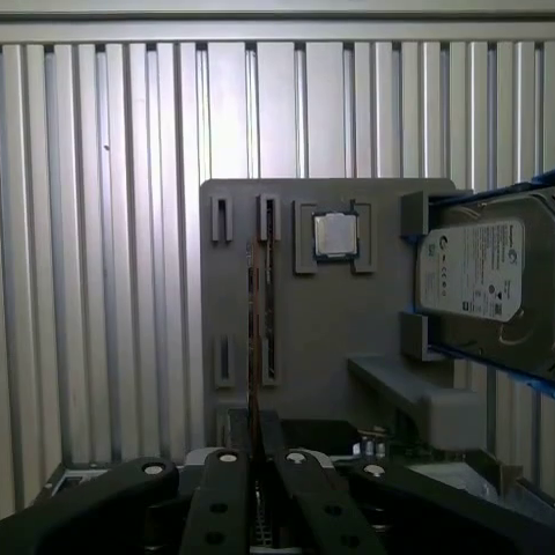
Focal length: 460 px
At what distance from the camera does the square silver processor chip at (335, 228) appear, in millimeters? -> about 348 millimeters
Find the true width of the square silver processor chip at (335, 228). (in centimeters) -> about 3.3 centimeters
